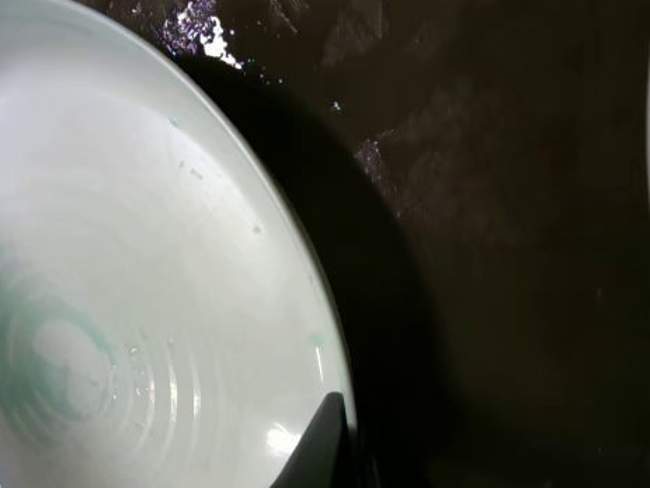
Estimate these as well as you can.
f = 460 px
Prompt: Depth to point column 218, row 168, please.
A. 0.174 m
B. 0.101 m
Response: B

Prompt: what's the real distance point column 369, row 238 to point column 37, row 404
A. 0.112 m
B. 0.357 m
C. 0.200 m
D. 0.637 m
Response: A

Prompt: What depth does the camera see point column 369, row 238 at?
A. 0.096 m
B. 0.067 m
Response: A

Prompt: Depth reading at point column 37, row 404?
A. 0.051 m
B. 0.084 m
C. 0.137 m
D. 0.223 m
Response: C

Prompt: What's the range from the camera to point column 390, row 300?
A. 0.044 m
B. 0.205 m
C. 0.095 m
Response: C

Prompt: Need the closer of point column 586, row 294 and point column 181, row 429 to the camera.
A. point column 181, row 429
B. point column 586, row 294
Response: B

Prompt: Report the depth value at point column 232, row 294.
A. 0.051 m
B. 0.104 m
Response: B

